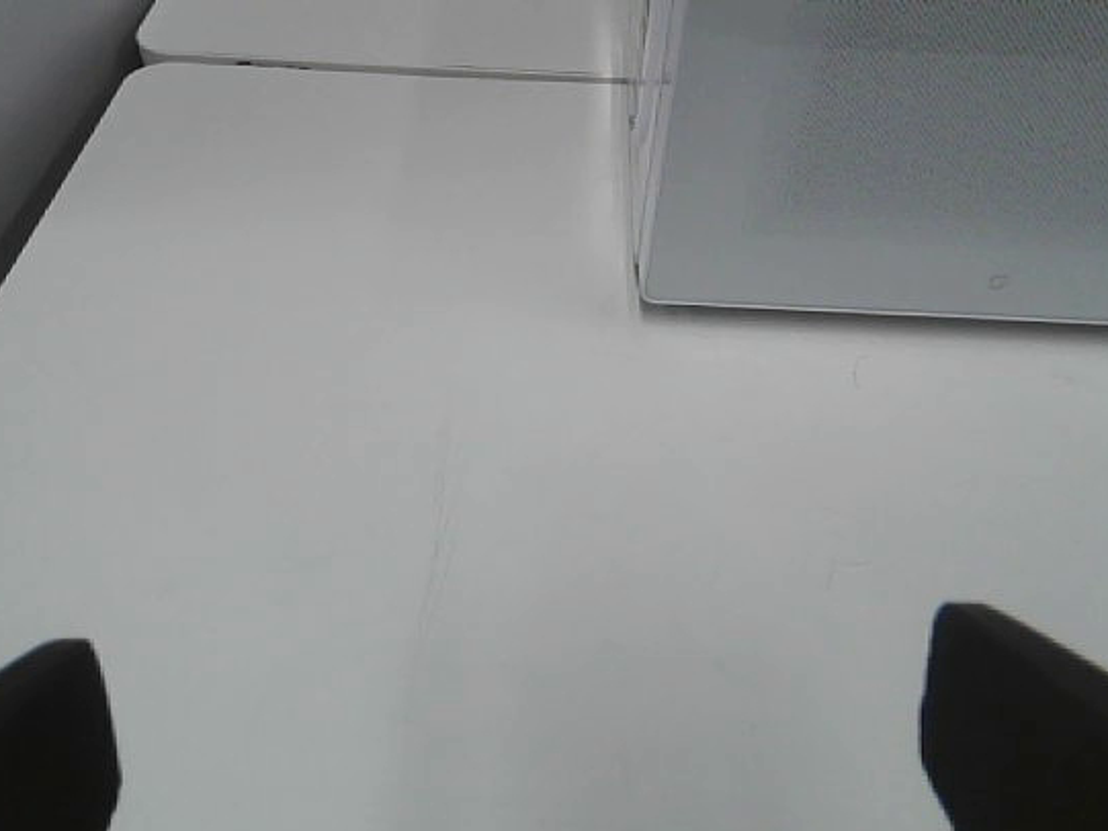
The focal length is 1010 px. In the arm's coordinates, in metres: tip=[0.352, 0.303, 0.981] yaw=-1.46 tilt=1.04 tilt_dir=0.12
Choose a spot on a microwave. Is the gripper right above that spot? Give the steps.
Microwave: pixel (918, 166)
Spot straight below the gripper: below the picture
Error right in the picture ≈ 0.178 m
Error up in the picture ≈ 0.334 m
Picture right, in the arm's axes = (cos(yaw), sin(yaw)) = (cos(-1.46), sin(-1.46)) = (0.111, -0.994)
Picture up, in the arm's axes = (-sin(yaw), cos(yaw)) = (0.994, 0.111)
Move = error right × picture right + error up × picture up = 0.178 × (0.111, -0.994) + 0.334 × (0.994, 0.111) = (0.352, -0.140) m
Target = tip + move = (0.352, 0.303) + (0.352, -0.140) = (0.704, 0.163) m
Distance to move = √(0.352² + (-0.140)²) = 0.379 m
Lined up (within 0.02 m)? 0.379 ≥ 0.02, so no
